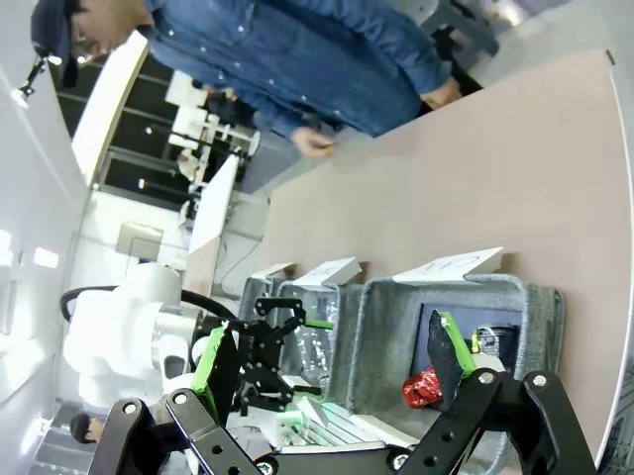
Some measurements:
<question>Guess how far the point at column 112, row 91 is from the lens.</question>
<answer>4477 millimeters</answer>
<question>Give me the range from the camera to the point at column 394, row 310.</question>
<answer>571 millimeters</answer>
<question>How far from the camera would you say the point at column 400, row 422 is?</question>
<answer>504 millimeters</answer>
